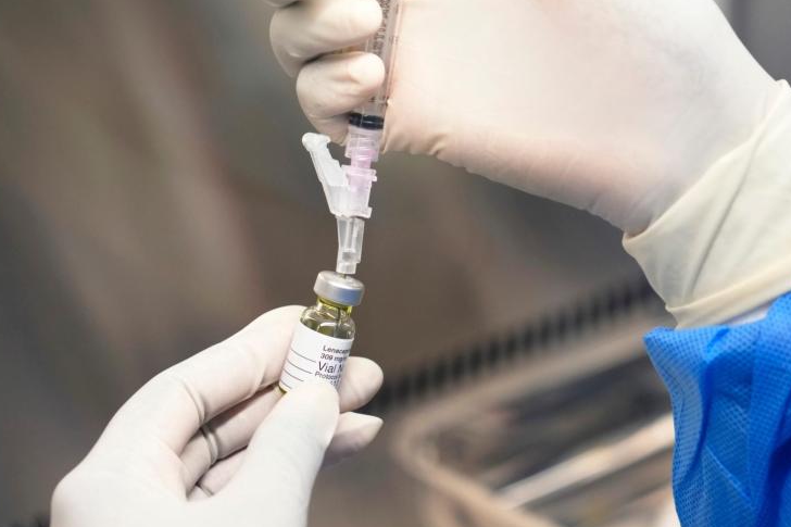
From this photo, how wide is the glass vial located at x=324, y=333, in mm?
15 mm
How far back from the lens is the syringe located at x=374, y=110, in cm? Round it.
53 cm
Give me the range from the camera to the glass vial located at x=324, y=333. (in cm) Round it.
50 cm
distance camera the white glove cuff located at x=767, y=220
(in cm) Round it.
51 cm
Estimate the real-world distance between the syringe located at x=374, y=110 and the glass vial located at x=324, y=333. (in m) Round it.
0.07 m
